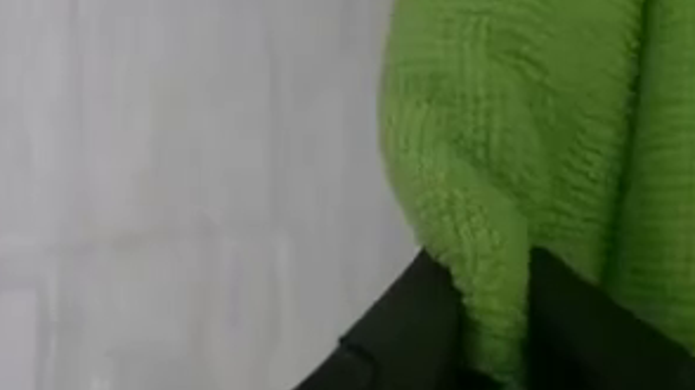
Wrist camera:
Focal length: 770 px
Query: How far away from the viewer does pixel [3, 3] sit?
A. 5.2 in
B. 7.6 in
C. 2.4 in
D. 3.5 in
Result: B. 7.6 in
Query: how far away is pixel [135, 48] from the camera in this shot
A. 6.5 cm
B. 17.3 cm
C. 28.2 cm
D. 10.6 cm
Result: B. 17.3 cm
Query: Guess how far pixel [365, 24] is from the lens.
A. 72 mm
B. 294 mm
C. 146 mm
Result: C. 146 mm
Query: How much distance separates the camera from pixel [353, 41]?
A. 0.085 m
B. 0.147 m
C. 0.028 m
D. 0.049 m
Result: B. 0.147 m
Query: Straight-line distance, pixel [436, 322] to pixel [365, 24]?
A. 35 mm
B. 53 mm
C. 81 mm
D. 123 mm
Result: C. 81 mm
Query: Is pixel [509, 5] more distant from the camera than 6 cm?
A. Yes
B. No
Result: A. Yes
